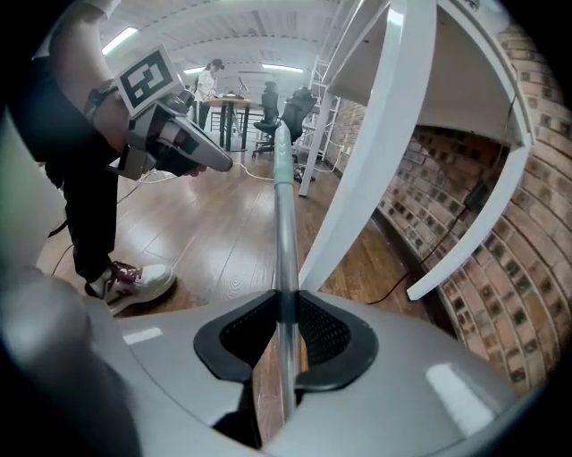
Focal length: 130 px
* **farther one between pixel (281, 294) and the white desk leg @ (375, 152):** The white desk leg @ (375, 152)
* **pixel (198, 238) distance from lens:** 46.8 centimeters
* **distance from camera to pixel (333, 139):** 210.6 centimeters
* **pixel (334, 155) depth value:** 194.4 centimeters
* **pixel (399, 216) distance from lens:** 66.3 centimeters
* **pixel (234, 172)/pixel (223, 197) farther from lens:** Pixel (234, 172)
